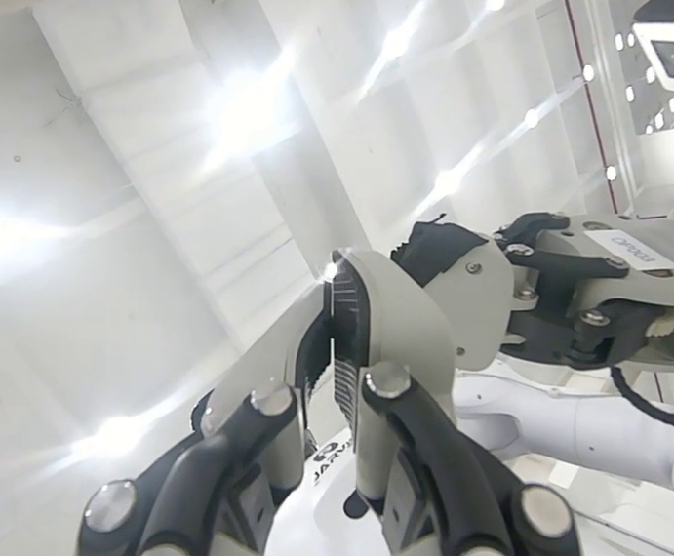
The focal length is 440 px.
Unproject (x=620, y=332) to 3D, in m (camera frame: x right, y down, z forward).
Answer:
(0.102, 0.019, 0.158)

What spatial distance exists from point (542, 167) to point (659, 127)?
1695mm

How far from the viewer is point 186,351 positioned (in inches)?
182.21

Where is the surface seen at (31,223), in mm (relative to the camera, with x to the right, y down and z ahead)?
(-2782, -496, 3890)

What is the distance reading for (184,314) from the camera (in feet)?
15.123

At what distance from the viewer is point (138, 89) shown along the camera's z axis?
13.892 feet

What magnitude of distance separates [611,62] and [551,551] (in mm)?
8266

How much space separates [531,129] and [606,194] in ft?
6.438

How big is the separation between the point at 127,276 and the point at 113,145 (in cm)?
128.0

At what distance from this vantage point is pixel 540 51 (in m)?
6.458

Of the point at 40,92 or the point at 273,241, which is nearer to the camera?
the point at 40,92

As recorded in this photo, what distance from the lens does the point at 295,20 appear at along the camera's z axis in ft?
16.022

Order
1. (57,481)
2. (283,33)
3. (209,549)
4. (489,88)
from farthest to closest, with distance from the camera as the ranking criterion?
1. (489,88)
2. (283,33)
3. (57,481)
4. (209,549)

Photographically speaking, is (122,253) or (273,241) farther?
(273,241)

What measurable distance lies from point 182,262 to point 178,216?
0.495m

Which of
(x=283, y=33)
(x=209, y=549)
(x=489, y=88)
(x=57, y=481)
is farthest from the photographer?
(x=489, y=88)

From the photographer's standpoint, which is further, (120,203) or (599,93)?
(599,93)

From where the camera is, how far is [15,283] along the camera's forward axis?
3.815 meters

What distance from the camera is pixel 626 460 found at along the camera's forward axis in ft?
1.529

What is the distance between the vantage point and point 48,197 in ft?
12.969

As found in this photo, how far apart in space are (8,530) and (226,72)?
479.7 centimetres

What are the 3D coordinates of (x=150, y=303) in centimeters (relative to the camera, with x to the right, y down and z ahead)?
(-191.7, 26.0, 441.7)

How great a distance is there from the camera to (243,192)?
4.881 m
